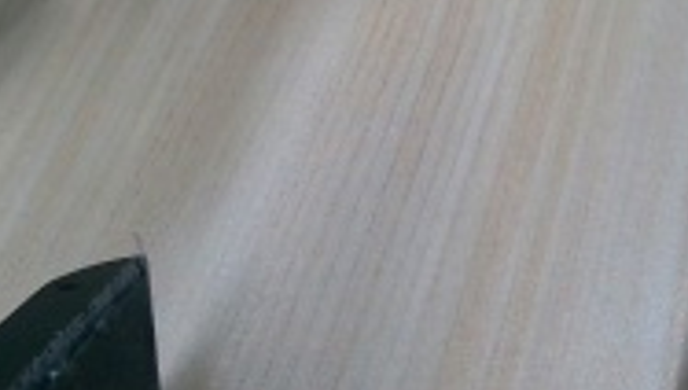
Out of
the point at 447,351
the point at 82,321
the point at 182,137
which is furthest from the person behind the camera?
the point at 182,137

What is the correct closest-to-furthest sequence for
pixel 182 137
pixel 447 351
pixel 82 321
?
pixel 82 321 < pixel 447 351 < pixel 182 137

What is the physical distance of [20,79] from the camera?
0.136m

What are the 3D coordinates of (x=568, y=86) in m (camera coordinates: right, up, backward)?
(0.037, 0.018, -0.130)

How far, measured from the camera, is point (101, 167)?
0.126m

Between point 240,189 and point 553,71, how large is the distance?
54mm

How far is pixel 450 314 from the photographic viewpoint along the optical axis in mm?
109

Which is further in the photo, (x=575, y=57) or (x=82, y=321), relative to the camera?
(x=575, y=57)

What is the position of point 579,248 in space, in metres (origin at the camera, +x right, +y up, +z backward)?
(0.034, -0.008, -0.114)

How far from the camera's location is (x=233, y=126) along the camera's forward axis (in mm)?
129

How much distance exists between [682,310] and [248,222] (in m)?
0.063

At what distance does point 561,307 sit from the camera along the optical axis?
10.9cm

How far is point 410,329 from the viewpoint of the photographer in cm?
10.8

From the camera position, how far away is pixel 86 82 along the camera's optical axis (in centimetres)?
13.5

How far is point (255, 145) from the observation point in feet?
0.414

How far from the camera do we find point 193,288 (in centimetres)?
11.4

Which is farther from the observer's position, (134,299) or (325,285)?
(325,285)

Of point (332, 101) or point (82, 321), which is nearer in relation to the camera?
point (82, 321)

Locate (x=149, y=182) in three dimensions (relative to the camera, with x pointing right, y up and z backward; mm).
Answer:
(-29, 2, -124)

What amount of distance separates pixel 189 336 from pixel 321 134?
0.124 ft

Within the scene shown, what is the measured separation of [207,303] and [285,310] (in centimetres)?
1.1
